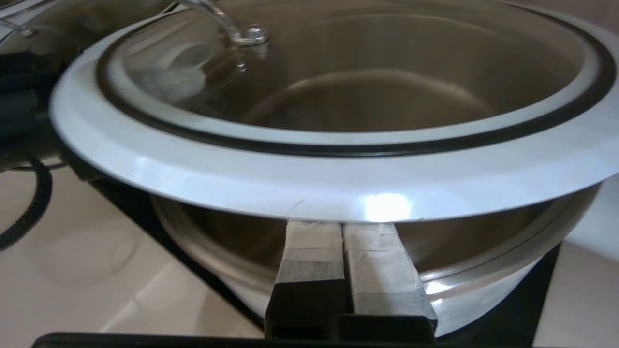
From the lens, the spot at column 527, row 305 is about 0.228 meters away.
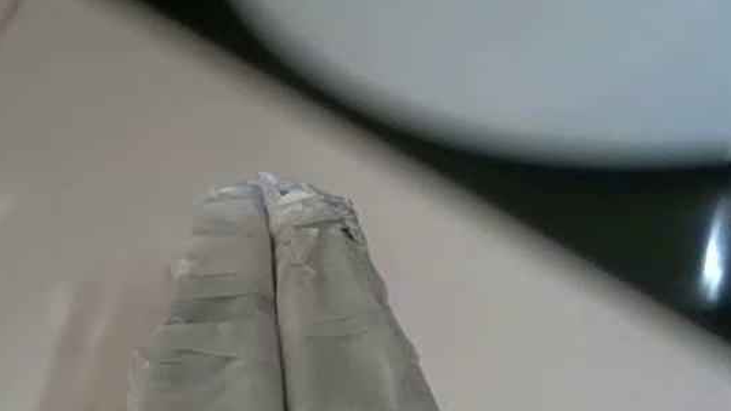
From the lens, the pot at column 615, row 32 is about 0.220 meters away.
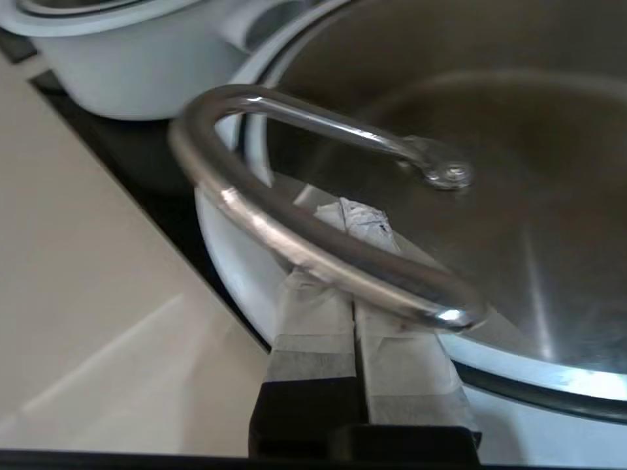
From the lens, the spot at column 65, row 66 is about 0.425 meters away.
